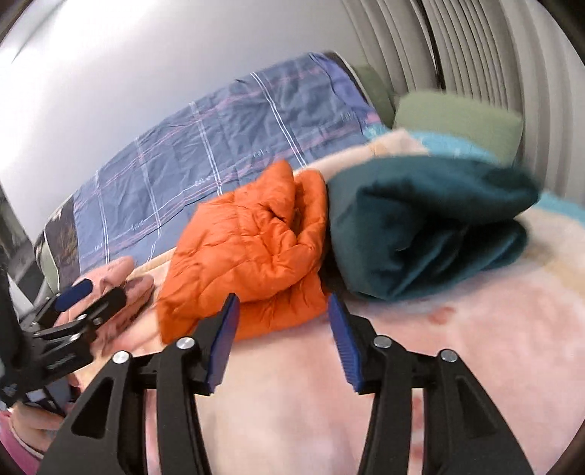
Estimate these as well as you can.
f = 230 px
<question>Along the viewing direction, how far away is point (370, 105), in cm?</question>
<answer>~87.6 cm.</answer>
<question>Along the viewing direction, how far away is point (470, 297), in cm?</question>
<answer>~16.5 cm.</answer>
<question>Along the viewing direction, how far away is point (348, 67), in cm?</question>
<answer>~88.3 cm.</answer>
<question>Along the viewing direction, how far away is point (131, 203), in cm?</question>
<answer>~87.1 cm.</answer>
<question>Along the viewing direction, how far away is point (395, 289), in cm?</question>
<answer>~19.0 cm.</answer>
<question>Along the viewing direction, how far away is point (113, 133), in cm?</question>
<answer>~85.6 cm.</answer>
